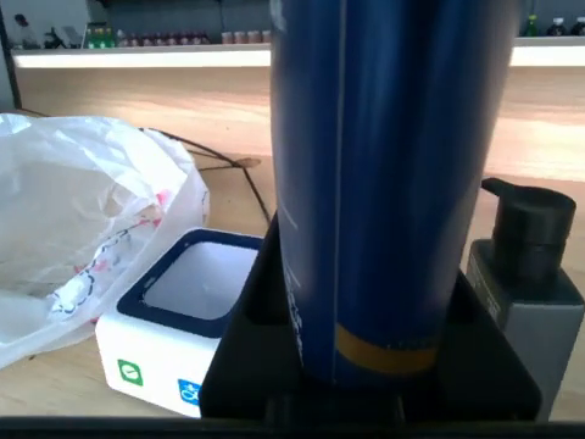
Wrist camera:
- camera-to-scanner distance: 24.3 centimeters
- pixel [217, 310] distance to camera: 23.9 centimeters
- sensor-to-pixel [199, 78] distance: 67.8 centimeters
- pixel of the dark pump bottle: [528, 293]
